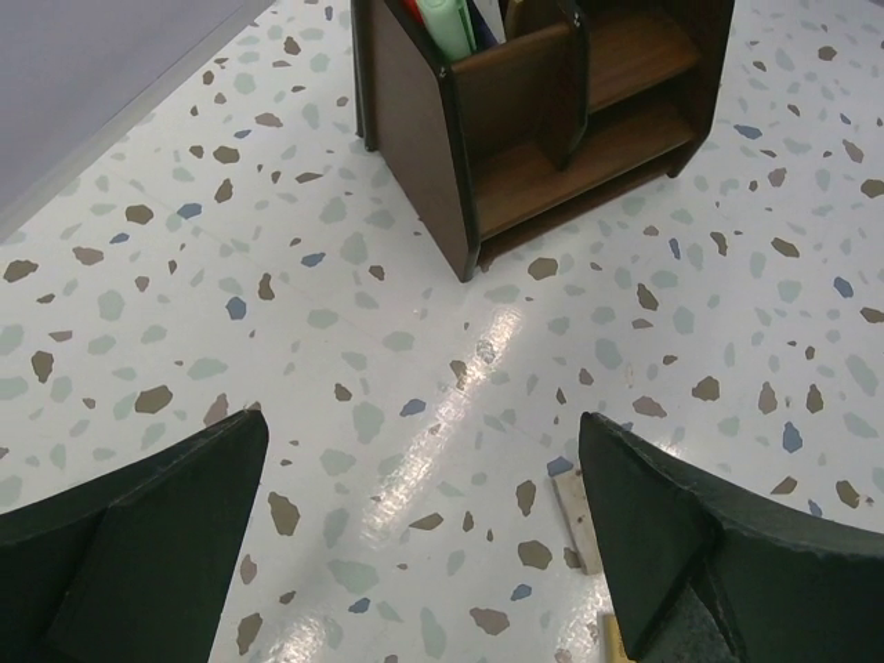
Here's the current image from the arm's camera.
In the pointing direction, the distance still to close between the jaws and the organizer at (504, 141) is 222 millimetres.
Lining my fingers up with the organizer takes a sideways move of 42 millimetres to the right.
